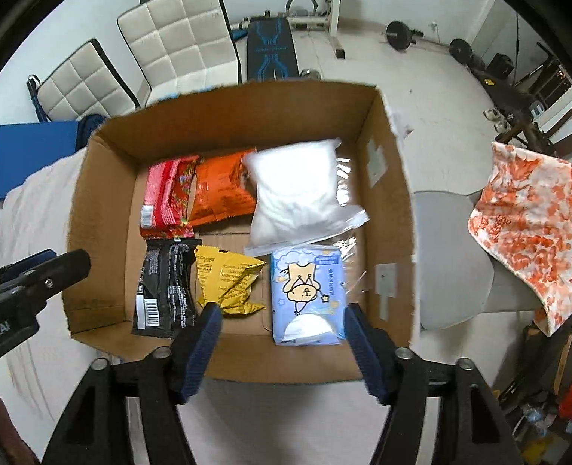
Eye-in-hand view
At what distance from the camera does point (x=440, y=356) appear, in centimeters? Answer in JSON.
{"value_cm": 81.3}
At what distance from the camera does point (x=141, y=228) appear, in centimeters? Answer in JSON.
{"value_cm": 24.8}
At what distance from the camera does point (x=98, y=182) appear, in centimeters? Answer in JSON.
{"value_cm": 21.5}
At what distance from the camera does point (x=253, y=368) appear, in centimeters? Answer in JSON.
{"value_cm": 15.4}
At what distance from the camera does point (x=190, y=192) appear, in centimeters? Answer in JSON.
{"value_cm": 26.6}
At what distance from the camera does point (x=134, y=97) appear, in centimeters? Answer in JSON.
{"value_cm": 70.8}
